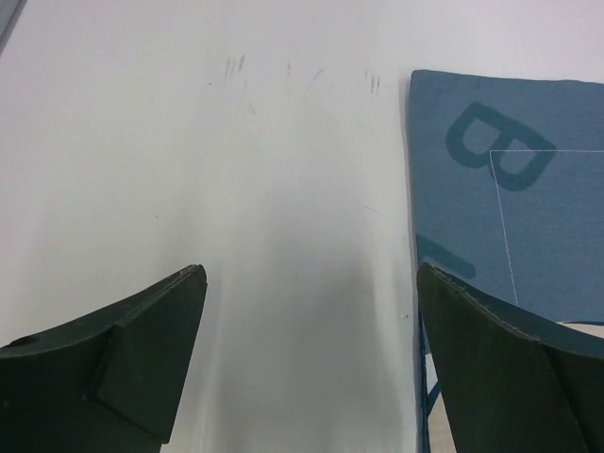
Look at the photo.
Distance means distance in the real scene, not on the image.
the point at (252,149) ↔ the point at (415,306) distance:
12.8cm
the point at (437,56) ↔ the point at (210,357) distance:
23.5cm
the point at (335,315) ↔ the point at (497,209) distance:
10.8cm
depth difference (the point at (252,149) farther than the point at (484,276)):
3.4cm
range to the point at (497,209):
20.2cm
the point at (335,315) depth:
18.2cm
